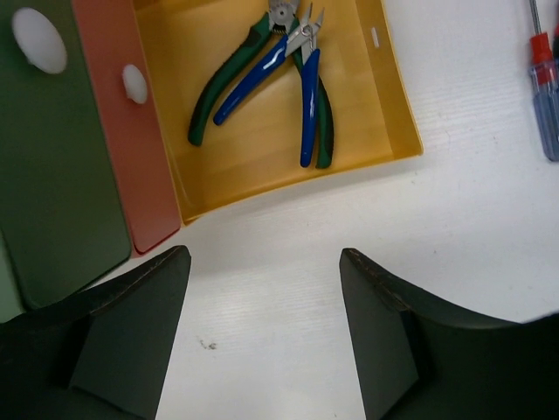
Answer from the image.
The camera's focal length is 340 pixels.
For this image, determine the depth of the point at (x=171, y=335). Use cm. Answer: 12.8 cm
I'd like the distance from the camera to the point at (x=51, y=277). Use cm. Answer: 11.5 cm
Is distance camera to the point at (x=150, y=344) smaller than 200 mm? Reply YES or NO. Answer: YES
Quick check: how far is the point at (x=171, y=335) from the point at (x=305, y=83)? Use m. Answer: 0.215 m
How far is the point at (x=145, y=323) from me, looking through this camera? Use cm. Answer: 10.1 cm
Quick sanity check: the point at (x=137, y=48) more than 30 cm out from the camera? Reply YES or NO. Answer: NO
